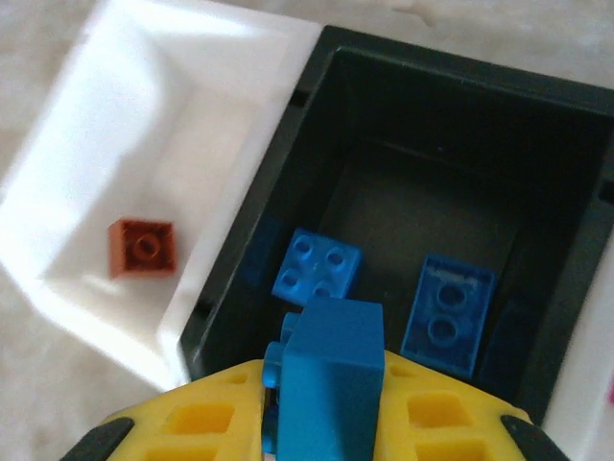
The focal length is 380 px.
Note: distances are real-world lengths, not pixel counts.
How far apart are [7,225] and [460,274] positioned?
21.7 cm

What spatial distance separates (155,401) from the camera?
68 mm

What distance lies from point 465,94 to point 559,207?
5.4cm

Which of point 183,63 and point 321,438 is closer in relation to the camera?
point 321,438

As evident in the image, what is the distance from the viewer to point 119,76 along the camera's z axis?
208 mm

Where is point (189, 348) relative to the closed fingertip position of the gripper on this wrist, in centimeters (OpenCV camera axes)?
(-4.5, 0.7, 4.8)

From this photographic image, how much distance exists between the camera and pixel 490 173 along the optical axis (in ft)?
0.634

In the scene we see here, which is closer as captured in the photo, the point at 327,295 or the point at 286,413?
the point at 286,413

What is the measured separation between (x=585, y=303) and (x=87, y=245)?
0.807ft

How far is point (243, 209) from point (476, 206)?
0.125 metres

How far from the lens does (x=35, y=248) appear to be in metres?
0.197

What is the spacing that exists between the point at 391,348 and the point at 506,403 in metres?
0.130

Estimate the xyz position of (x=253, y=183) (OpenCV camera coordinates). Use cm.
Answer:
(-2.1, -2.0, 14.7)

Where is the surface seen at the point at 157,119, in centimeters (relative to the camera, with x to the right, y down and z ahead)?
(-9.6, -7.4, 24.1)

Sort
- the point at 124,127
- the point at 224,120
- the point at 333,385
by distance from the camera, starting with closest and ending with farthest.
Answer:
the point at 333,385 < the point at 124,127 < the point at 224,120

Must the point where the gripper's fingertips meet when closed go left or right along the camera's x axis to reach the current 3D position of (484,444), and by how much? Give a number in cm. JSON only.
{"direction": "right", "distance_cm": 2.6}

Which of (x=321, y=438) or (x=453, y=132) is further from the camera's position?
(x=453, y=132)

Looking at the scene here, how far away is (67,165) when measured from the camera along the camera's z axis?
19.7 centimetres

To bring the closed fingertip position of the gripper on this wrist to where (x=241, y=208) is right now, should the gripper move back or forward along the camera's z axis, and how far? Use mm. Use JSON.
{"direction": "forward", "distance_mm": 53}

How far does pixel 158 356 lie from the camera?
0.589ft

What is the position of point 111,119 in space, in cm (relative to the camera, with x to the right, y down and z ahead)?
(-11.1, -6.5, 21.2)

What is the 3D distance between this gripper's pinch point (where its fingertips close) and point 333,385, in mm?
25

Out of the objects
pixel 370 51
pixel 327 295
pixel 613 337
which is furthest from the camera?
pixel 327 295

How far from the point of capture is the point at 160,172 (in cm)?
25.1

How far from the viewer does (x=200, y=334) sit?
140 mm

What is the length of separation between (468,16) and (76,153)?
237 mm

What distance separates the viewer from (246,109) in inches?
9.63
